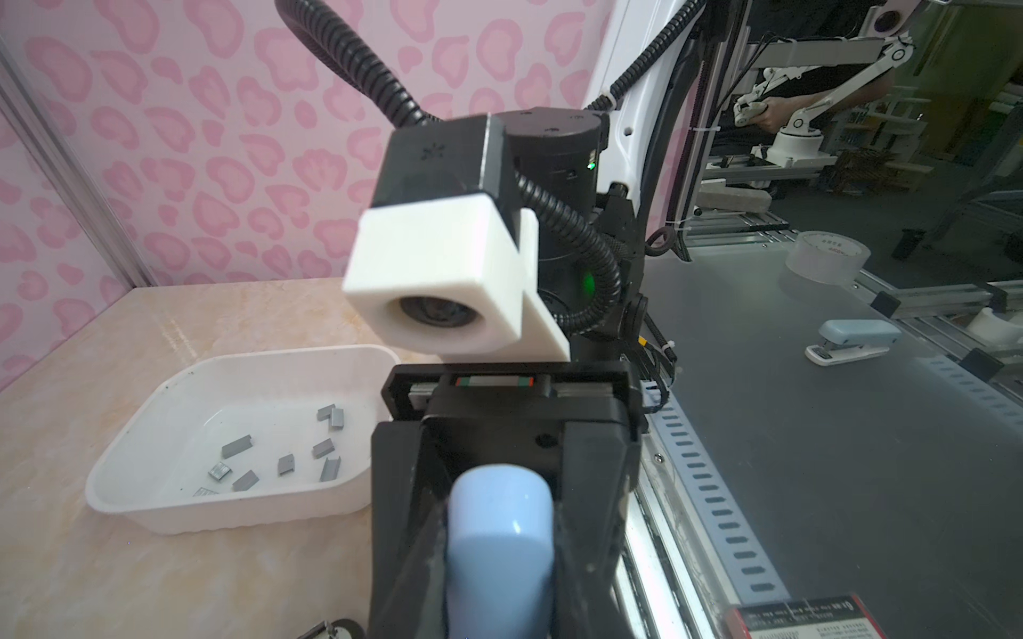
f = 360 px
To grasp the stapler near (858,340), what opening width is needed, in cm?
I'd say 5.2 cm.
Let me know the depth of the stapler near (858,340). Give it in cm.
That's 44.0 cm.
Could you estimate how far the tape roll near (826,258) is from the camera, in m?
0.590 m, roughly.
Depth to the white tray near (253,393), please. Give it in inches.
Approximately 16.5 in.
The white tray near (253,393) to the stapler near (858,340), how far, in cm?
I'd say 73.1 cm.
